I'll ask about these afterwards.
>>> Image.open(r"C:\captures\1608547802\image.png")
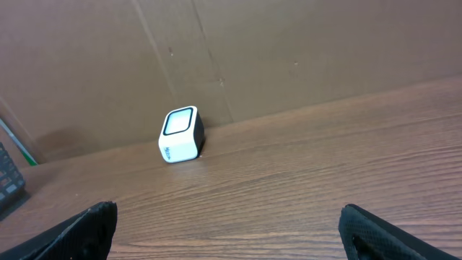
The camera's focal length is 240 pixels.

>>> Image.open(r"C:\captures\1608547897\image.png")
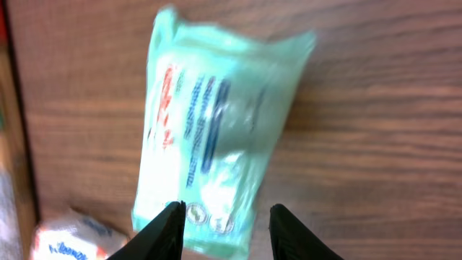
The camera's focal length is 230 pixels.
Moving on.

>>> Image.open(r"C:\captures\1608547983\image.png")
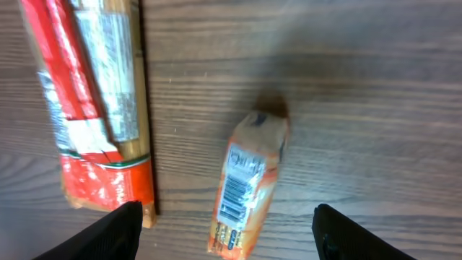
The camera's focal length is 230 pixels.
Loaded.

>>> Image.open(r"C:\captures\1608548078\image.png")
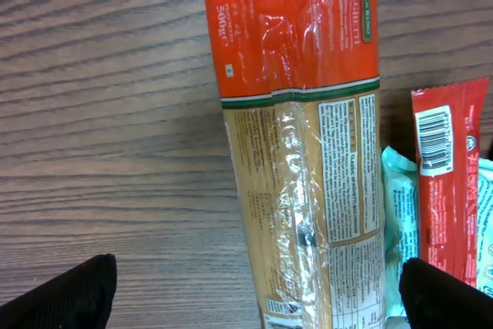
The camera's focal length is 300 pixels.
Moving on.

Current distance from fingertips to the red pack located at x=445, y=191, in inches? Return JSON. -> {"answer_in": 4.2}
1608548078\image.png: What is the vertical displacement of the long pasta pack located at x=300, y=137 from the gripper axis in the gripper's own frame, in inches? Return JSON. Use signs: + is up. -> {"up_in": 1.0}
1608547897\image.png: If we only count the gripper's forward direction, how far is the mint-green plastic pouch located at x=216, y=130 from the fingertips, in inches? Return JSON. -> {"answer_in": 1.2}
